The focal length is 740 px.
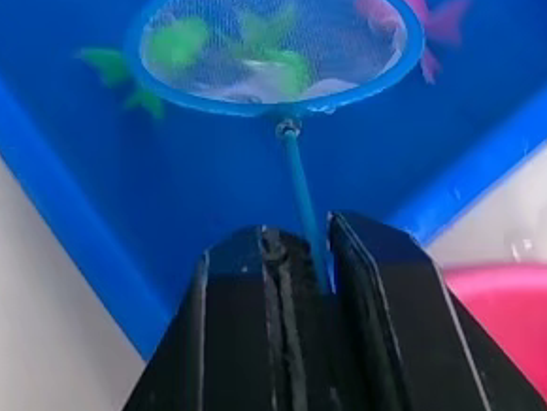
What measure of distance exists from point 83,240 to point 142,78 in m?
0.043

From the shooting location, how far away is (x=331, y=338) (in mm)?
72

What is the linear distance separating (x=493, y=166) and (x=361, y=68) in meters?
0.041

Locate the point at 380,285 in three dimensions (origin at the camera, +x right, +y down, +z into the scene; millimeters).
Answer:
(10, 7, 70)

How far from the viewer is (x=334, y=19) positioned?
195 millimetres

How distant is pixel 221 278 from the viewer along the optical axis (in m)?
0.072

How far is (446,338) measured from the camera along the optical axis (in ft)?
0.215

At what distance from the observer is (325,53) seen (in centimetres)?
18.8

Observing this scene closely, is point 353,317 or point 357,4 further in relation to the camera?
point 357,4

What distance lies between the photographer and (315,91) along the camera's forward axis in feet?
0.582

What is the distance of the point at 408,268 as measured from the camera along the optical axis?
7.2 cm

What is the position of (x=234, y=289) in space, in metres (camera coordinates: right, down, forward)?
(-0.004, 0.008, 0.071)

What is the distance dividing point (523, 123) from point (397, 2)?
0.151ft

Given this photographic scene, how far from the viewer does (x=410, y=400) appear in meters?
0.061
